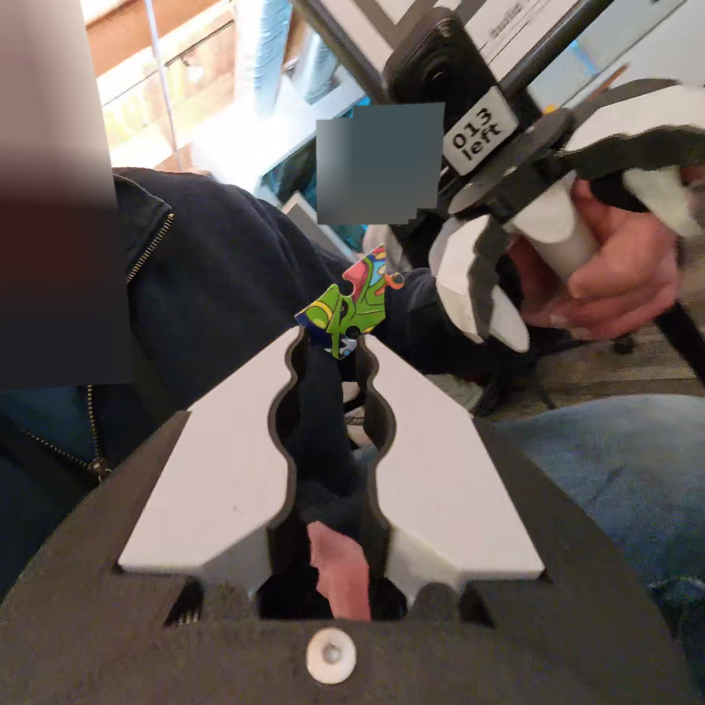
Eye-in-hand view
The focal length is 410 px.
Operator: Can you tell how far pixel 274,357 is from the camera? Roughly is fine.
Robot: roughly 11 cm
Operator: camera to pixel 651,248 distance pls
Roughly is fine.
Robot: roughly 20 cm
Operator: Please compute the straight-line distance between pixel 274,357 and pixel 505,363. Roughly is fine.
Robot: roughly 29 cm
Operator: Find the depth of pixel 505,363. Roughly is fine.
Robot: roughly 36 cm
Operator: how far away is pixel 224,100 from pixel 177,641
Roughly is fine.
Robot: roughly 545 cm
Operator: Which has more distance from the camera: pixel 177,641 or pixel 241,420?
Robot: pixel 241,420
